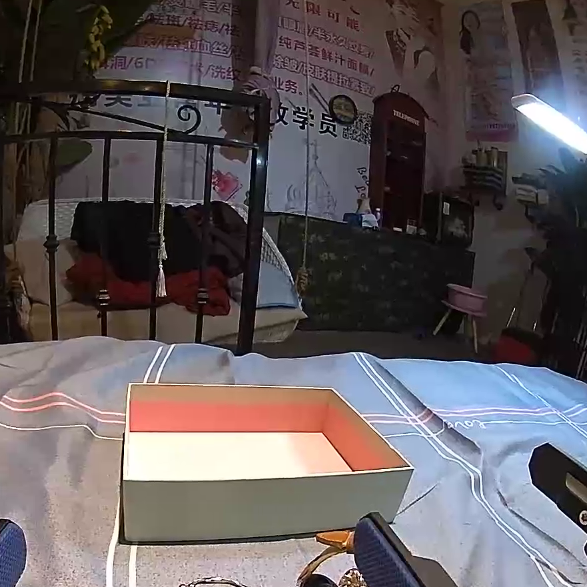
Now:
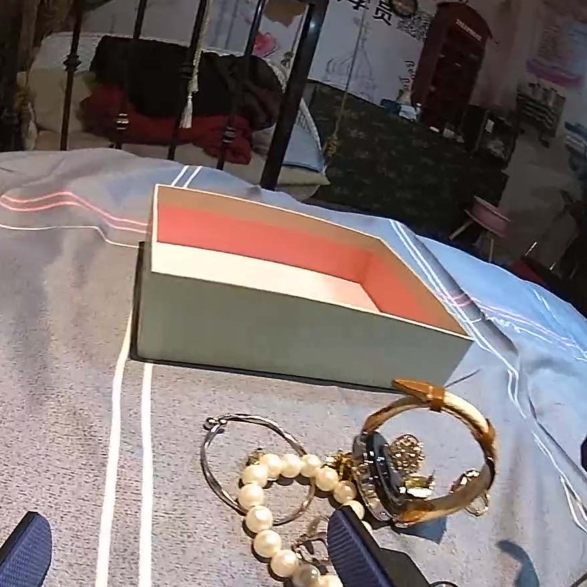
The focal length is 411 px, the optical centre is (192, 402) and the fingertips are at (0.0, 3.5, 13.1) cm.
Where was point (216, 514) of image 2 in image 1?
out of view
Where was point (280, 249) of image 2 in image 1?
[245, 420]
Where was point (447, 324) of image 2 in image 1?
[390, 461]
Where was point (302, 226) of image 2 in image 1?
[262, 397]
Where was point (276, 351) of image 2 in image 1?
[238, 522]
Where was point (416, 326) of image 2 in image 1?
[358, 474]
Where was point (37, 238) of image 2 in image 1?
[38, 439]
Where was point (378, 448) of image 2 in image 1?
out of view
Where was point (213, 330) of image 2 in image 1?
[181, 516]
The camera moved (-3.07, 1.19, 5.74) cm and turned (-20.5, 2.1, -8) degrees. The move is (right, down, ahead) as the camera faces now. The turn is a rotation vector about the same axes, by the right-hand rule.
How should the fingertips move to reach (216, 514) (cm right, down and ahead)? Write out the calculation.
Match in image 1: out of view, so can't triangulate
Depth by eye ~ 14.6 cm
Right of the camera = (x - centre x) * depth / focal length = (216 - 192) * 14.6 / 411 = 0.9 cm
Down from the camera = (y - centre y) * depth / focal length = (514 - 402) * 14.6 / 411 = 4.0 cm
Offset = (right, down, depth) - fingertips = (0.9, 4.0, 14.6) - (0.0, 3.5, 13.1) = (0.9, 0.5, 1.5) cm
Is that point where the fingertips would close? maybe
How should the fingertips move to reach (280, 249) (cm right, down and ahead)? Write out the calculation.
Match in image 1: (245, 420)
Lens distortion: too large to triangulate
Depth by eye ~ 31.6 cm
Right of the camera ~ 7.3 cm
Down from the camera ~ -12.6 cm
Offset = (right, down, depth) - fingertips = (7.3, -12.6, 31.6) - (0.0, 3.5, 13.1) = (7.3, -16.1, 18.5) cm
Is that point where the fingertips would close? no
